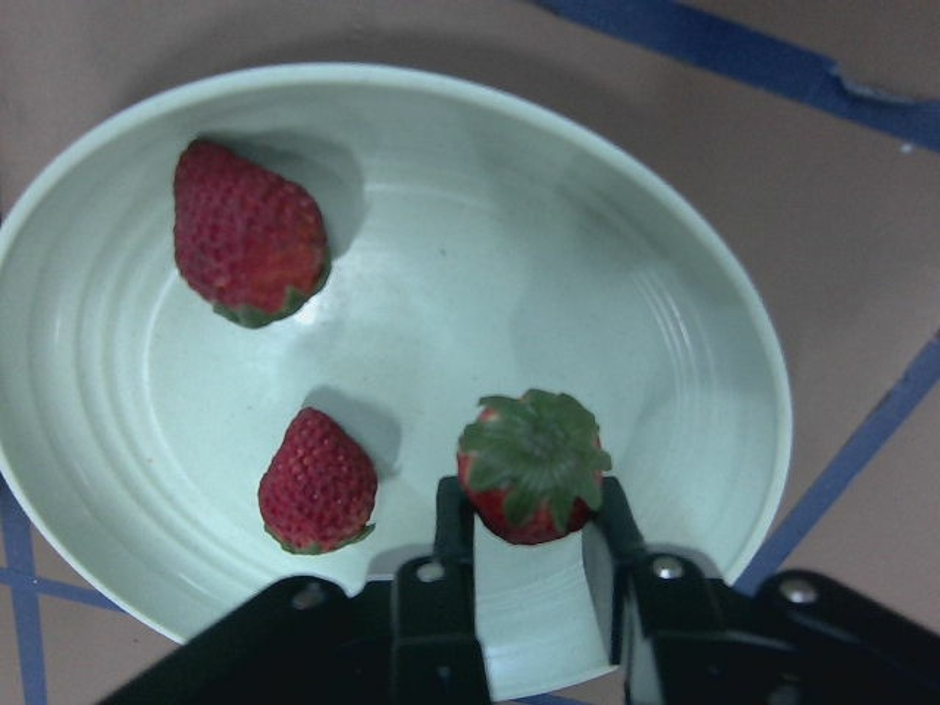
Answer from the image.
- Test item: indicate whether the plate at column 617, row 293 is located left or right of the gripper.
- right
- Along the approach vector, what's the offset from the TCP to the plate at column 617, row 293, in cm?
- 0.9 centimetres
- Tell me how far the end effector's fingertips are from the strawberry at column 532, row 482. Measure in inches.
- 1.3 inches
